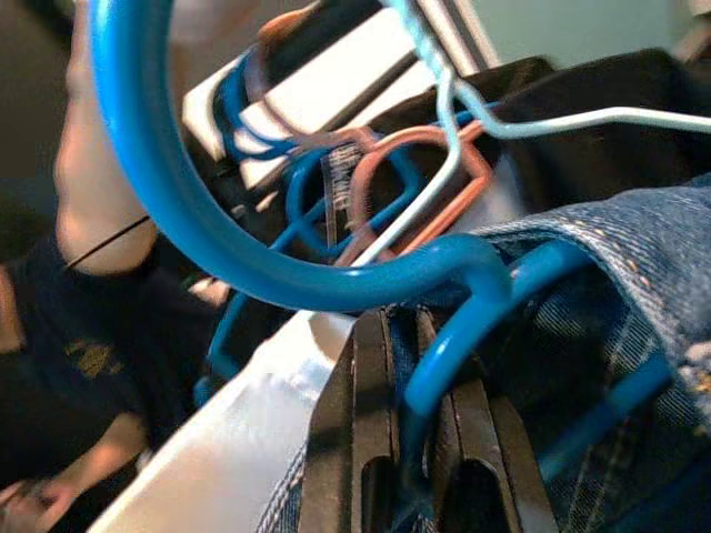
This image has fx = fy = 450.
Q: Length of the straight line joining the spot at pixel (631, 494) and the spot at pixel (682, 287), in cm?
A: 5.8 centimetres
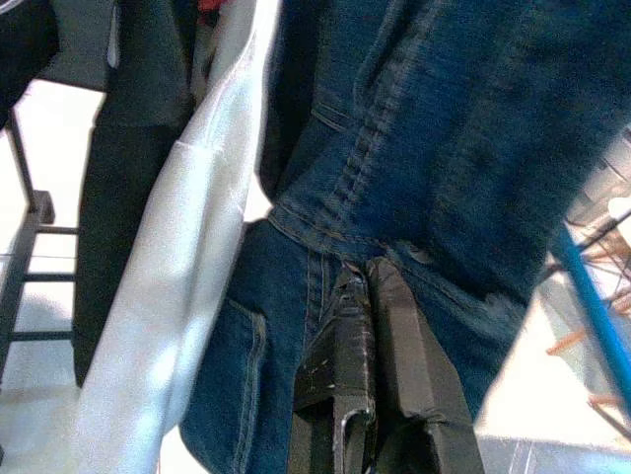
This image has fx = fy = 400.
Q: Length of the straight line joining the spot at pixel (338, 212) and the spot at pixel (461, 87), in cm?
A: 5.6 centimetres
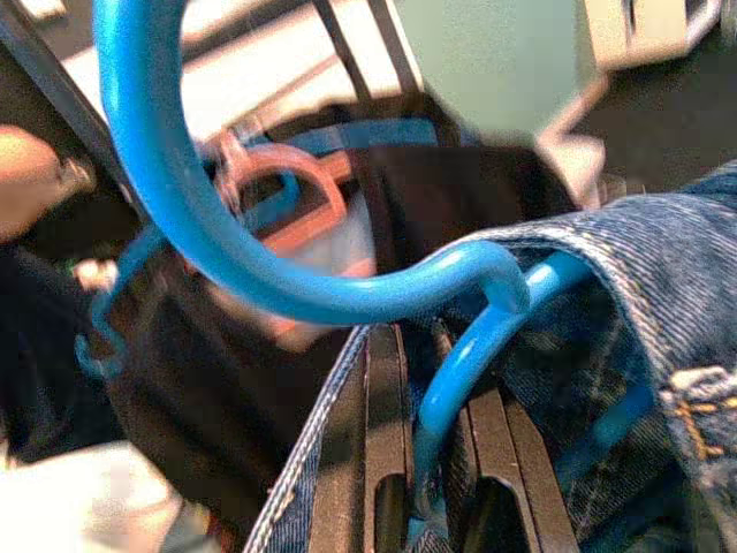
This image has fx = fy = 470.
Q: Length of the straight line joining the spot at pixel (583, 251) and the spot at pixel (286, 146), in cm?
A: 24.9 centimetres
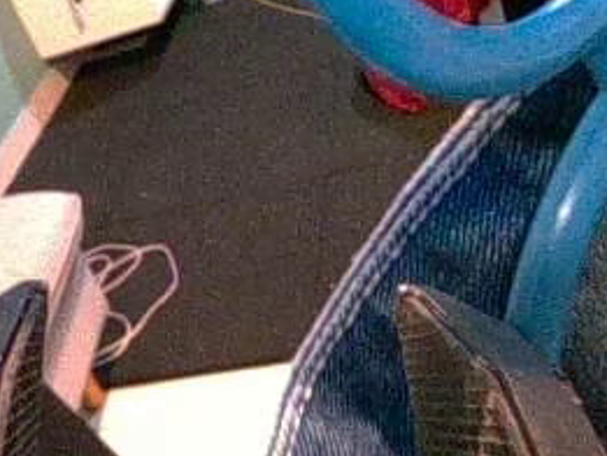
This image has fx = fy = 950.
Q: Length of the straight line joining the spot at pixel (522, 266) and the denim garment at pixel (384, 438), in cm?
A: 4.0 centimetres
